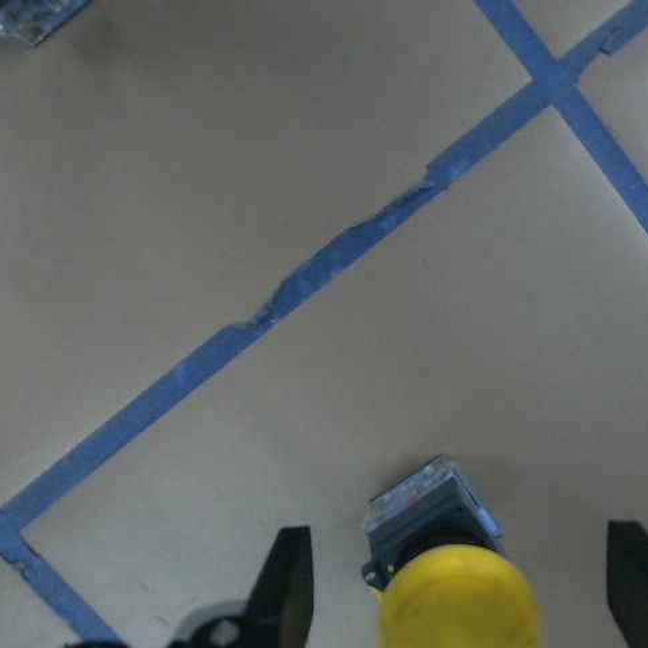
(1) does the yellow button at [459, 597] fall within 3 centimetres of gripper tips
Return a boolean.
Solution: true
